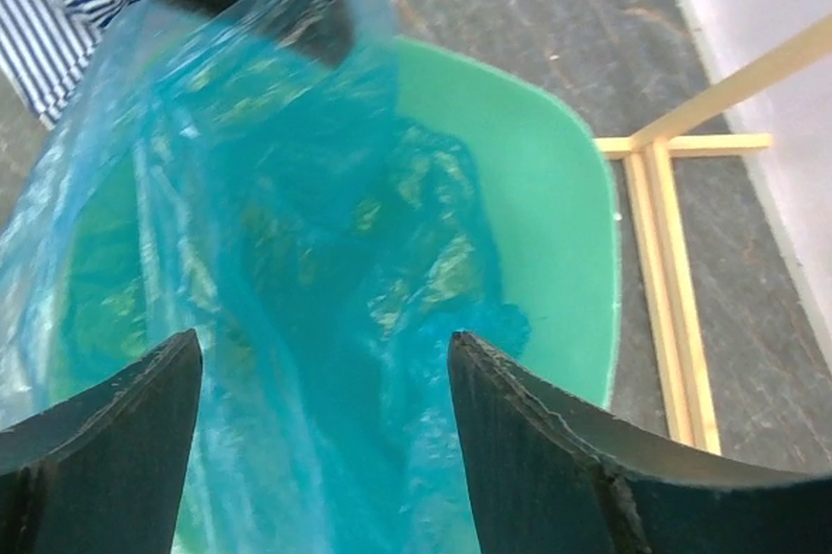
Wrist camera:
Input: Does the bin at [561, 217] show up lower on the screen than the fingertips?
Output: No.
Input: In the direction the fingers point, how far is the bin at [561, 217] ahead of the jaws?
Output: 0.122 m.
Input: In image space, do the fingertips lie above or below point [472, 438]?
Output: Above.
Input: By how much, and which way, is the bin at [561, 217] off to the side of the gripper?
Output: Right: 0.111 m.
